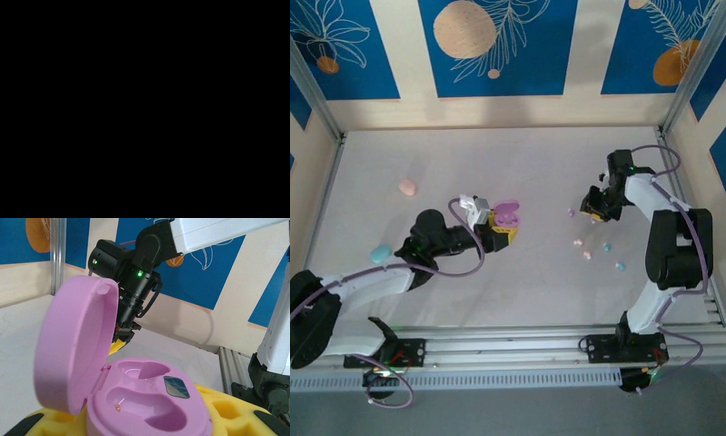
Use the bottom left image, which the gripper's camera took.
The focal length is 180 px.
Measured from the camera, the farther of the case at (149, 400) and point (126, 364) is point (126, 364).
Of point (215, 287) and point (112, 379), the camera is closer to point (112, 379).
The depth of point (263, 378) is 0.334 m.
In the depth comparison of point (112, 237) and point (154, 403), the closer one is point (154, 403).
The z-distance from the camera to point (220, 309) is 0.639 m.
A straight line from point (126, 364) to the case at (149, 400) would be 0.025 m long.
